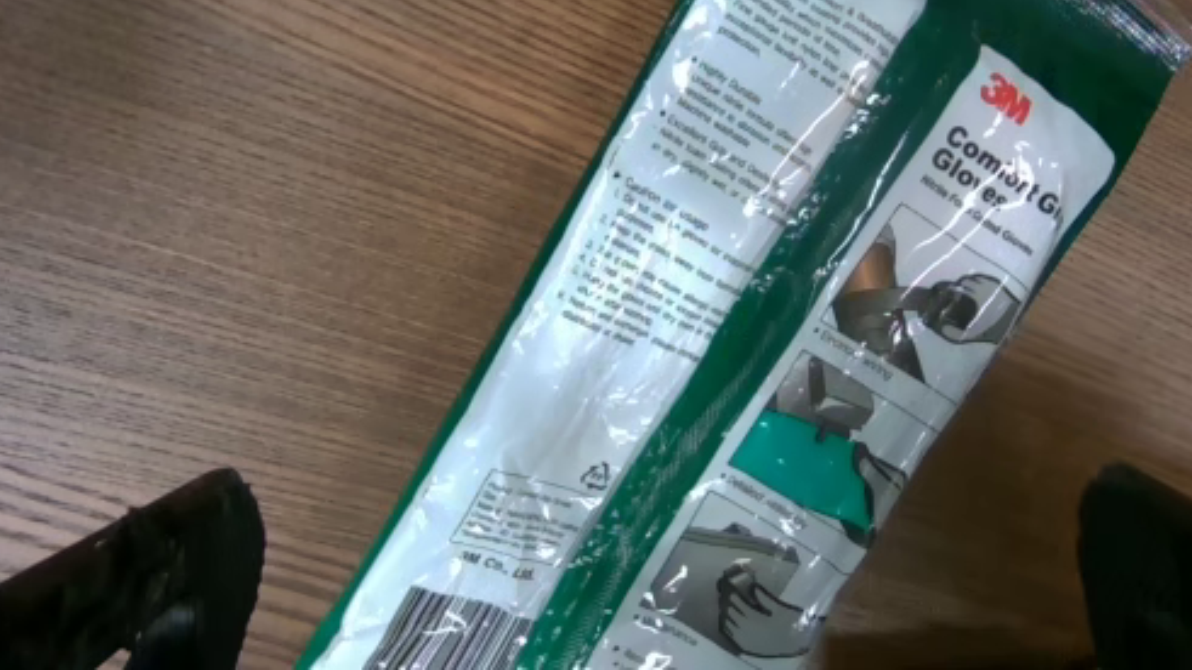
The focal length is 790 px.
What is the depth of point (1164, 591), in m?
0.072
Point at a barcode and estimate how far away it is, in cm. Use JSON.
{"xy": [452, 632], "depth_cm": 20.5}
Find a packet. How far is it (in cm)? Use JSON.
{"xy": [889, 110], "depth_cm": 20.3}
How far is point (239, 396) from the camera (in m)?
0.199
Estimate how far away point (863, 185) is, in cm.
20.6
